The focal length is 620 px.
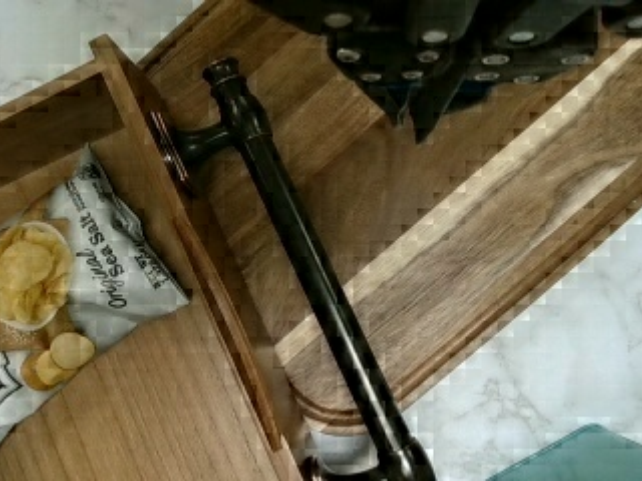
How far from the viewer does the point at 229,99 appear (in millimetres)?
373

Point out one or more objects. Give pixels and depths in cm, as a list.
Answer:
- dark bar handle (297, 261): 36.5 cm
- chip bag (31, 309): 38.2 cm

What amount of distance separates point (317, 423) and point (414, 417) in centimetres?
6.9

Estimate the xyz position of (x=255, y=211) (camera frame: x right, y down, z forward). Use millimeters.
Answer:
(-46, -21, 438)

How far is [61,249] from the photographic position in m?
0.38

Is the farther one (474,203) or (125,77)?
(474,203)

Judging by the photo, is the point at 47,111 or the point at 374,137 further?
the point at 374,137

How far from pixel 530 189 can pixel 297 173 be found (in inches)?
6.30

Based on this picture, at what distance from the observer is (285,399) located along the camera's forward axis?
15.23 inches

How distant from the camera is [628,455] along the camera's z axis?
368 mm

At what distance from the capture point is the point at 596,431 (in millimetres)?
416

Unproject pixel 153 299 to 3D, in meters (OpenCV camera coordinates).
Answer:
(-0.105, 0.037, 0.385)

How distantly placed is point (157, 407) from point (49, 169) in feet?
0.60

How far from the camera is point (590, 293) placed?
17.12 inches

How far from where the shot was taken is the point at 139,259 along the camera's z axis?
0.38 m

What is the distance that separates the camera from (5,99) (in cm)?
46.7

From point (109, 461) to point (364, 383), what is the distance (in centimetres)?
18.7
